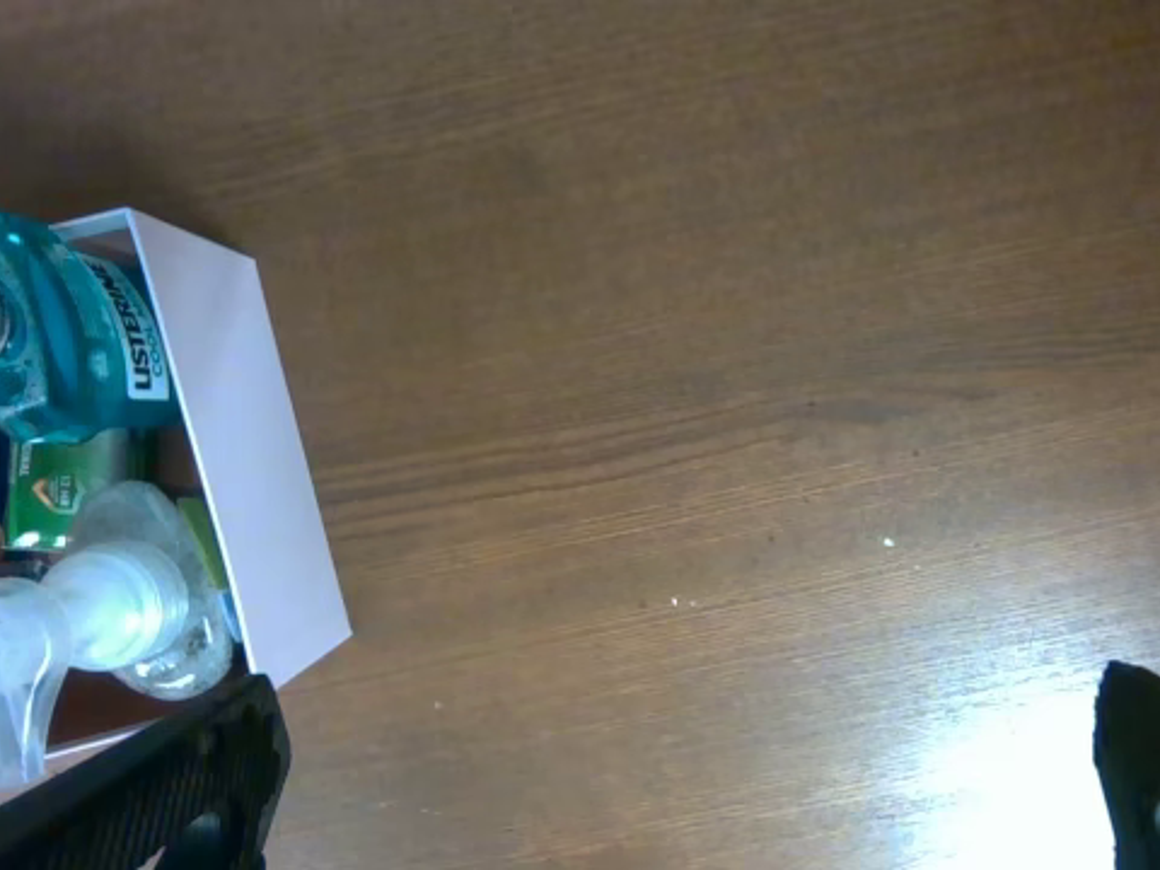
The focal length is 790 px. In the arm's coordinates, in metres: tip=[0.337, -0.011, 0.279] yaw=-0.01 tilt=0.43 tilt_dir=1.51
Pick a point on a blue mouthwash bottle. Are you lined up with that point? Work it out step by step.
Blue mouthwash bottle: pixel (25, 317)
Spot straight below the gripper: (650, 507)
Offset right in the picture ≈ -0.198 m
Offset up in the picture ≈ 0.071 m
Picture right, in the arm's axes = (cos(yaw), sin(yaw)) = (cos(-0.01), sin(-0.01)) = (1.000, -0.010)
Picture up, in the arm's axes = (-sin(yaw), cos(yaw)) = (0.010, 1.000)
Move = offset right × picture right + offset up × picture up = -0.198 × (1.000, -0.010) + 0.071 × (0.010, 1.000) = (-0.197, 0.073) m
New position = tip + move = (0.337, -0.011) + (-0.197, 0.073) = (0.140, 0.062) m
Length of the move = √((-0.197)² + 0.073²) = 0.210 m
Lined up (within 0.02 m)? 0.210 ≥ 0.02, so no
